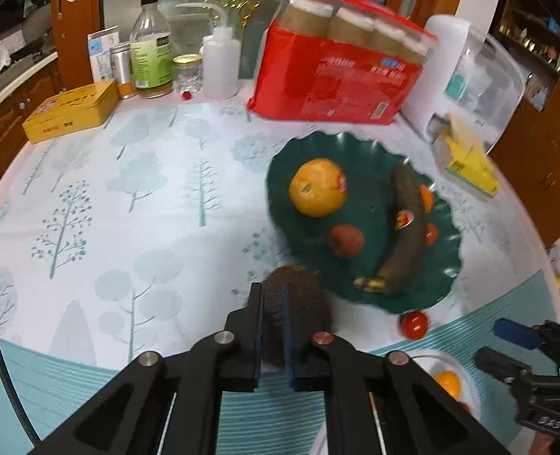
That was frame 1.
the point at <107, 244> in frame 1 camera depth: 7.4 inches
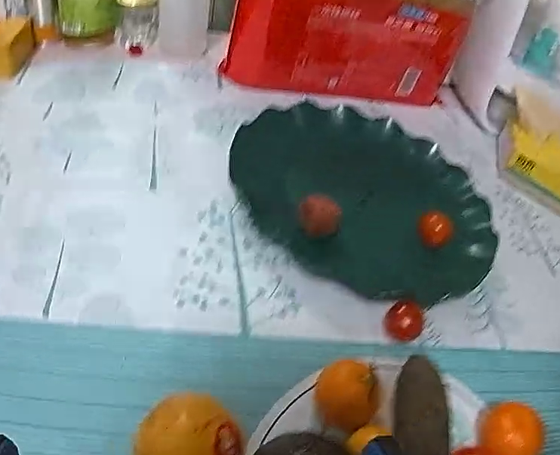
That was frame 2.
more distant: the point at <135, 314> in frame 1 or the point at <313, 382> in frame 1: the point at <135, 314> in frame 1
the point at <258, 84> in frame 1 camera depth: 11.9 inches
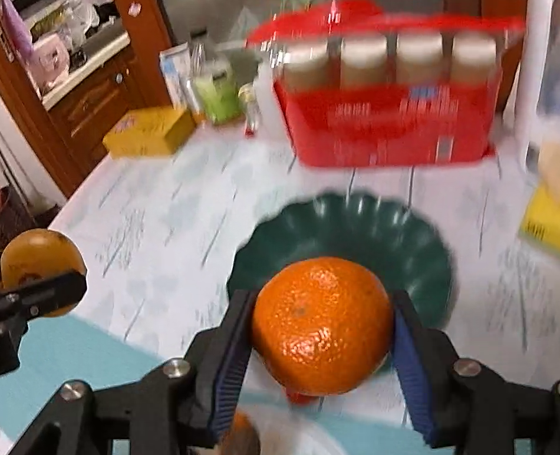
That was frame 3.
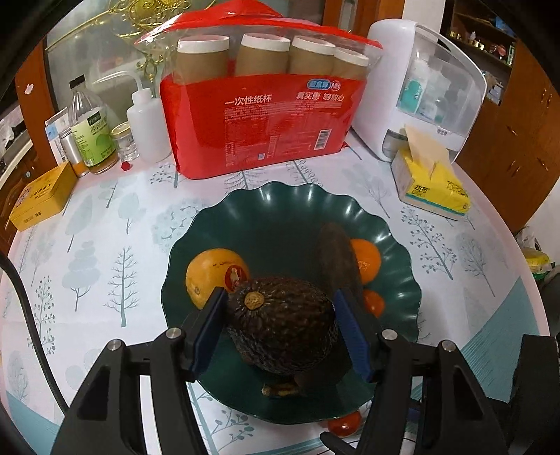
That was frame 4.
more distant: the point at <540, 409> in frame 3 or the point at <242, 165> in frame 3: the point at <242, 165> in frame 3
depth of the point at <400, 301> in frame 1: 7.5 inches
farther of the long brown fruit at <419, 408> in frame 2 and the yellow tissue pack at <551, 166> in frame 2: the yellow tissue pack
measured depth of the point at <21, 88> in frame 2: 17.9 inches
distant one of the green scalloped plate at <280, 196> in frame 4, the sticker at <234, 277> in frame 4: the green scalloped plate
